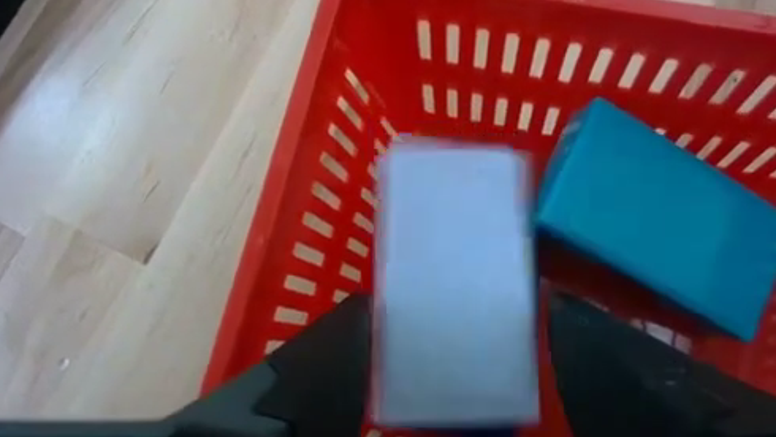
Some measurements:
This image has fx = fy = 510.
* **the red bin at [301, 250] offset left or right of the fingertips:** left by 0.035m
* **required lateral move for the teal block at [665, 219]:** right
* **hand-frame displacement to the white block at [456, 282]:** left by 0.002m, then up by 0.009m, then back by 0.004m
* **gripper-frame vertical shift to the red bin at [301, 250]:** up by 0.011m
* **wrist-cam vertical offset from the gripper's centerline to the teal block at [665, 219]:** up by 0.016m
